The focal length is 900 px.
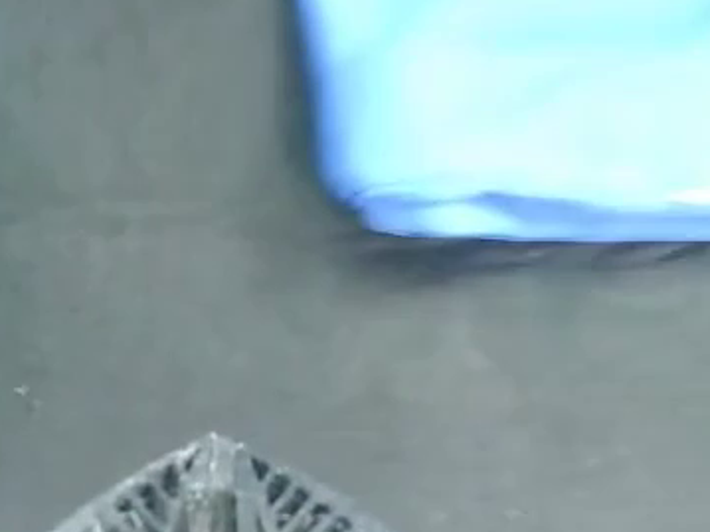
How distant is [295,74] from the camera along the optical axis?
26.9 cm

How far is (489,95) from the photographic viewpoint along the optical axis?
0.25 meters

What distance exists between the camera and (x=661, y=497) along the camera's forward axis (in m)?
0.26

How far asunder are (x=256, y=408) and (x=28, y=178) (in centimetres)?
9.3

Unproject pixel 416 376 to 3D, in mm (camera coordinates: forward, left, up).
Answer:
(259, -17, -32)

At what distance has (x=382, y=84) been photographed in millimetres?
246

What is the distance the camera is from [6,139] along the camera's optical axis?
0.833 ft

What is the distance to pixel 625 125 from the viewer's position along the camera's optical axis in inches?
10.04

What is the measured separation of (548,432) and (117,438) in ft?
0.40

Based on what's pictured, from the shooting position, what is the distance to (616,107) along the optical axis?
0.840 feet

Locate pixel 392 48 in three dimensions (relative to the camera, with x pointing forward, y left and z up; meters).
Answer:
(0.250, -0.010, 0.059)

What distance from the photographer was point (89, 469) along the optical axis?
0.794 ft

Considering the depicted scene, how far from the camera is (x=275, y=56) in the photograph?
10.57 inches

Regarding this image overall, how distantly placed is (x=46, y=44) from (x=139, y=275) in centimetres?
7.4

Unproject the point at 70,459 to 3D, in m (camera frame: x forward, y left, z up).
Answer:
(0.242, 0.079, -0.054)

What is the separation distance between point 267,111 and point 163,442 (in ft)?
0.33

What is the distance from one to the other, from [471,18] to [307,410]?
0.386 feet

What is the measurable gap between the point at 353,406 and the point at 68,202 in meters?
0.10
